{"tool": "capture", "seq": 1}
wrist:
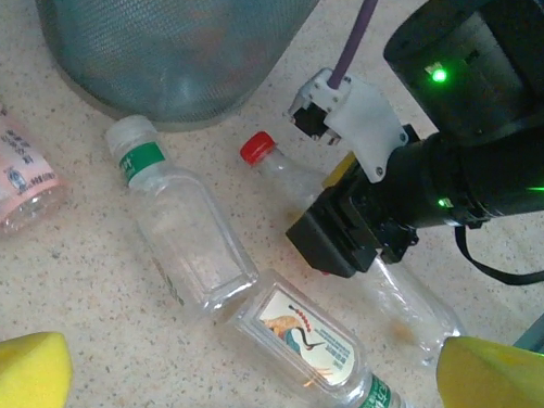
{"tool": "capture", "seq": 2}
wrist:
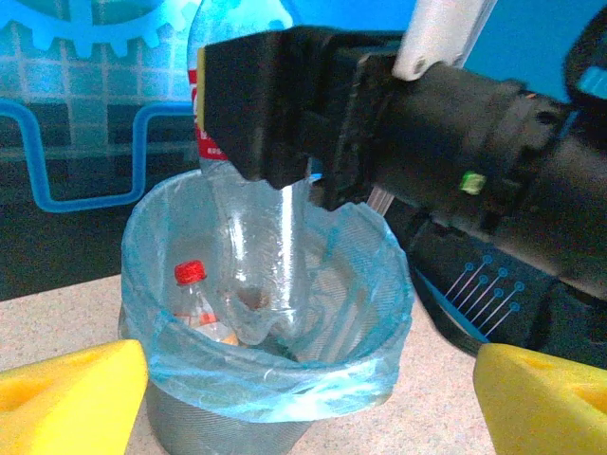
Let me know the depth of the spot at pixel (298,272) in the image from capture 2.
Approximately 22.7 cm
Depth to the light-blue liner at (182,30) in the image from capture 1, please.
Approximately 26.6 cm
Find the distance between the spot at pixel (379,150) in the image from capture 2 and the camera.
Approximately 14.3 cm
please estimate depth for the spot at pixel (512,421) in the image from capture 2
Approximately 7.7 cm
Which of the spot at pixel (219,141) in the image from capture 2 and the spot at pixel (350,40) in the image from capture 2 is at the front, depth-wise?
The spot at pixel (350,40) in the image from capture 2
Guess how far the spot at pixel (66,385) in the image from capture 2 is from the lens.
Approximately 6.7 cm
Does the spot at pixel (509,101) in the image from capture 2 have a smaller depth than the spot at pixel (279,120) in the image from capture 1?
Yes
